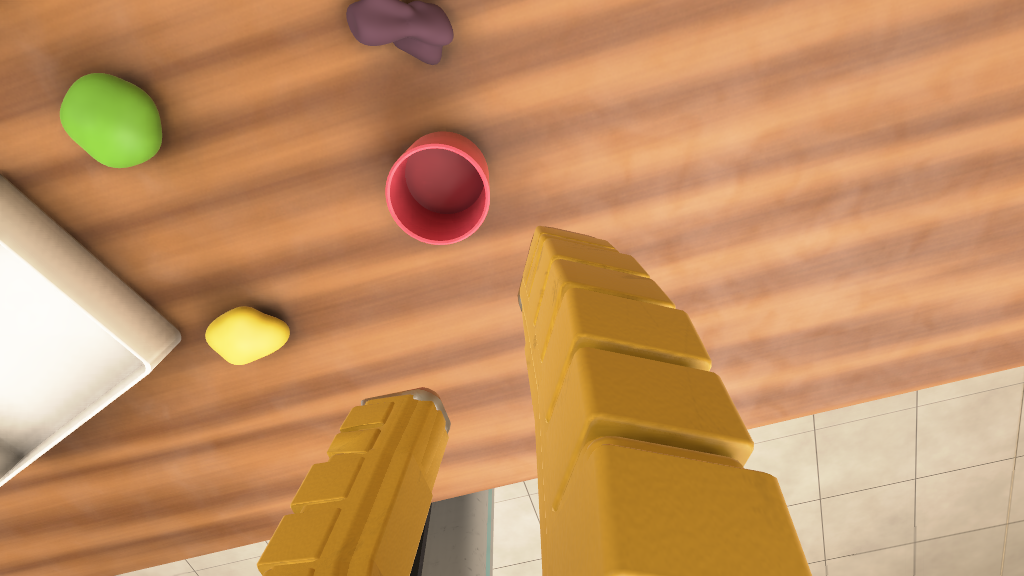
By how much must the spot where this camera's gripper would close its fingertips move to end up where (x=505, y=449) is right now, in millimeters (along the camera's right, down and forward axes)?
(-9, 109, 338)

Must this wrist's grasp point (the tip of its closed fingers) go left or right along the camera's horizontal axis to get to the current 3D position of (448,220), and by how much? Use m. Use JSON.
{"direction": "left", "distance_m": 0.044}

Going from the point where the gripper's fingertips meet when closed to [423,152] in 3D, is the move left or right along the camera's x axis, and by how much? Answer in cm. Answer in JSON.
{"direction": "left", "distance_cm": 5.9}

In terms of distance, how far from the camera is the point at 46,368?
434 millimetres

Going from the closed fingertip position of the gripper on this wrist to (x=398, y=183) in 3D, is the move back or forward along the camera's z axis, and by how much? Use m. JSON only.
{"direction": "forward", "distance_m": 0.211}

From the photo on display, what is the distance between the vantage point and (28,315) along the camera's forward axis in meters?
0.414

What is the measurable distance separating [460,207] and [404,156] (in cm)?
6.8

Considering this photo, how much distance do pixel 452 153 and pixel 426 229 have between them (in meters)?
0.052

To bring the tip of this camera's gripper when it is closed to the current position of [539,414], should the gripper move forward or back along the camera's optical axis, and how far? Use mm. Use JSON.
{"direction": "back", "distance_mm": 60}

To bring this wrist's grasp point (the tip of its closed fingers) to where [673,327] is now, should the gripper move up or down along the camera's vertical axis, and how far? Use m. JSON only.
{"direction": "up", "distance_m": 0.021}

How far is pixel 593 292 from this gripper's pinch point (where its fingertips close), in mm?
69

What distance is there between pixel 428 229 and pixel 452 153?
0.052 m

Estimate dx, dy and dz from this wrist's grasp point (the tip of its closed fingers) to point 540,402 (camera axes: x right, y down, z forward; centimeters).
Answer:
(0.1, -1.0, -6.0)

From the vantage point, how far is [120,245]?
39.4 centimetres

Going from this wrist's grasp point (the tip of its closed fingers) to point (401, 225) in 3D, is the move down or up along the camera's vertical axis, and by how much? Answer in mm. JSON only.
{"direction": "up", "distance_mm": 62}

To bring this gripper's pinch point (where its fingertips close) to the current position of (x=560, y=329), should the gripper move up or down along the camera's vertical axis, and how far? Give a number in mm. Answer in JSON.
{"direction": "up", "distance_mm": 20}

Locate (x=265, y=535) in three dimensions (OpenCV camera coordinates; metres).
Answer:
(-0.223, 0.224, 0.518)

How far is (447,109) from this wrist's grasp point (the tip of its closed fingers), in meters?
0.261

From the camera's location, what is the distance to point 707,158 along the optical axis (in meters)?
0.372

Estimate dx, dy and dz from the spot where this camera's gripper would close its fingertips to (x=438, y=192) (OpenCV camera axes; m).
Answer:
(-0.051, -0.088, 0.235)
